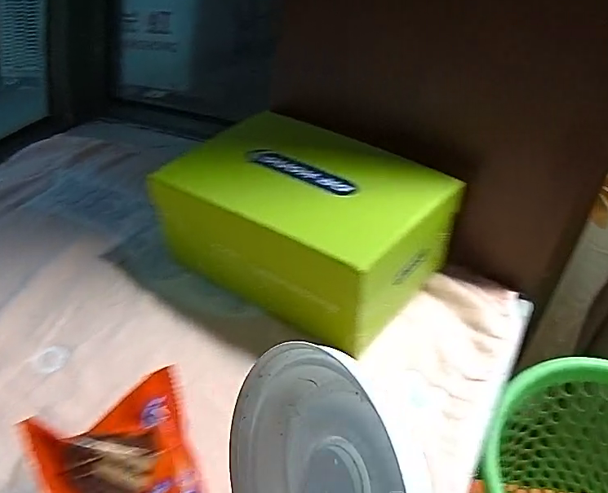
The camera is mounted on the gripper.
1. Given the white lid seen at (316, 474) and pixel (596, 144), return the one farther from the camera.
Pixel (596, 144) is farther.
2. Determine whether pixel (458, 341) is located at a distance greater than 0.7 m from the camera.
No.
